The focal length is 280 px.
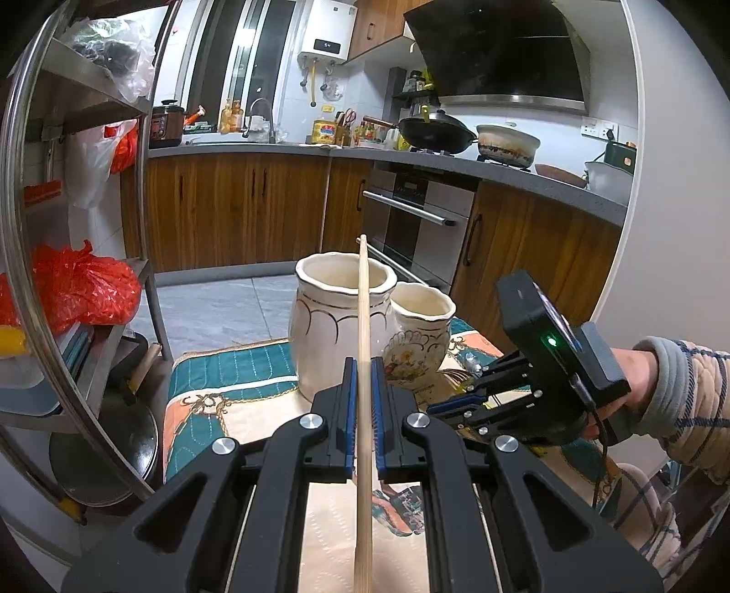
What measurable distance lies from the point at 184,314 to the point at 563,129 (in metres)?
1.93

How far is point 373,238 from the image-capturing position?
1.17 metres

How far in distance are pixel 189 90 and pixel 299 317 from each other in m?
2.21

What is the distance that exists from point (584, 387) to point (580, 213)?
0.49 m

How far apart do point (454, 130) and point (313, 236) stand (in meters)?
1.02

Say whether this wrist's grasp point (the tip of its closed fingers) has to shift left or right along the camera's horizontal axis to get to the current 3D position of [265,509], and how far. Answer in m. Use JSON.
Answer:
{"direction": "left", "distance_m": 0.021}

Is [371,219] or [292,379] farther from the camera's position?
[371,219]

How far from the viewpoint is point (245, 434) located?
21.3cm

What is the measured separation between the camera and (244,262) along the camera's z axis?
1531 mm

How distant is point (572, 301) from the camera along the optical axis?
1.551 ft

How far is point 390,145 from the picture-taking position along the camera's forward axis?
1.65 meters

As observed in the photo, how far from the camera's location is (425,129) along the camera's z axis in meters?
1.01

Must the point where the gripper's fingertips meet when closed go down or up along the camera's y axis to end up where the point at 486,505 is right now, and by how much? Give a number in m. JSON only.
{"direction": "down", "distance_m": 0.022}

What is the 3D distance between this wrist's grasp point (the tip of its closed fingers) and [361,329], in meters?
0.02

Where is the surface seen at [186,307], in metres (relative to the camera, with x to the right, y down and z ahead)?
(-0.890, 0.041, 1.231)

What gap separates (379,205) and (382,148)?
0.78 meters

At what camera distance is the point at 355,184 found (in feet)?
4.12

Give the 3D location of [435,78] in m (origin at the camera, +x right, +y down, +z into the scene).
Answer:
(0.412, -1.228, 1.162)

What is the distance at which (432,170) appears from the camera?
32.48 inches

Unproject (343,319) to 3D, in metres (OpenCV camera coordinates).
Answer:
(-0.013, 0.015, 0.209)

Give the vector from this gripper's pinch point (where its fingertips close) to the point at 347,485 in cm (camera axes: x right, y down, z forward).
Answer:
(-1.1, 11.3, 5.8)

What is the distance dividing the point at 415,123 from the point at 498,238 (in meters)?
0.71

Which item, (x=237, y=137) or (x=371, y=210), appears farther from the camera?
(x=237, y=137)

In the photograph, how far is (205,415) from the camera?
0.711ft

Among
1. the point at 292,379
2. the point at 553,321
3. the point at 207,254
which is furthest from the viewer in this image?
the point at 207,254

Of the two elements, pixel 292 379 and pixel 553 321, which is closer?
pixel 553 321

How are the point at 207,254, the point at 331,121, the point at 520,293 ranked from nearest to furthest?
the point at 520,293 → the point at 207,254 → the point at 331,121
